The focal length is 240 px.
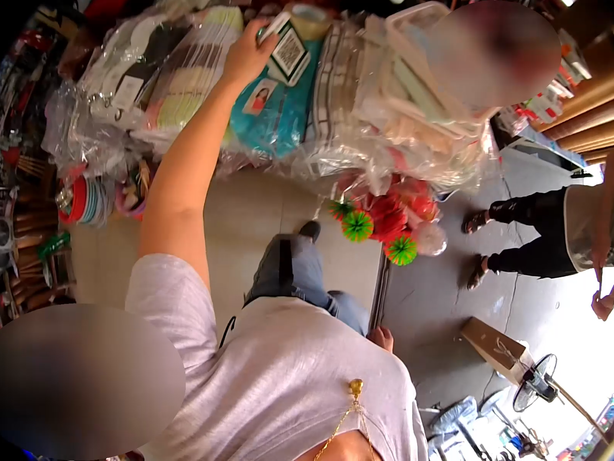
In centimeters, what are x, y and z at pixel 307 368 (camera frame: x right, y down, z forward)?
(-0.1, 12.9, 19.4)

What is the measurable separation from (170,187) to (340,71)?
0.39 metres

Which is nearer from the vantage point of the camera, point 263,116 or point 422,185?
point 263,116

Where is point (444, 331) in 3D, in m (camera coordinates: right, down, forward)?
(0.884, 0.657, 1.239)

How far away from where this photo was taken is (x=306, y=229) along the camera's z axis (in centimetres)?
131.3

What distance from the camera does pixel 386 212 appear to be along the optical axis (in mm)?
649

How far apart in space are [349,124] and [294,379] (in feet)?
1.42

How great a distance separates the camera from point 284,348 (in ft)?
0.65

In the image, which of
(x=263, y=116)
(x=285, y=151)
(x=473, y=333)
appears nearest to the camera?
(x=263, y=116)

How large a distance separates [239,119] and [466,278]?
1471mm

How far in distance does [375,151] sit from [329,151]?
105mm

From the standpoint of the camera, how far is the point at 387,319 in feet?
4.21

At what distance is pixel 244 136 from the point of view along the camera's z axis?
16.04 inches

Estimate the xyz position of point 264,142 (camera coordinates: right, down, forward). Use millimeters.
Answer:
(-81, -165, 418)

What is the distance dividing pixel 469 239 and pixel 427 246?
3.123 ft

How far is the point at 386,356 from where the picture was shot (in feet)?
0.83

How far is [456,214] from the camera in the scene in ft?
3.94

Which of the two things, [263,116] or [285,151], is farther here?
[285,151]

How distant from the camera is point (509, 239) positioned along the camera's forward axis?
3.863 ft

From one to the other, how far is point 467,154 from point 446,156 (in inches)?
2.31

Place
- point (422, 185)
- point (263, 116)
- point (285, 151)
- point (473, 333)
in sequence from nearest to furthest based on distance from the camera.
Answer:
point (263, 116) → point (285, 151) → point (422, 185) → point (473, 333)

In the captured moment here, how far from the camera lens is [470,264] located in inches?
47.52
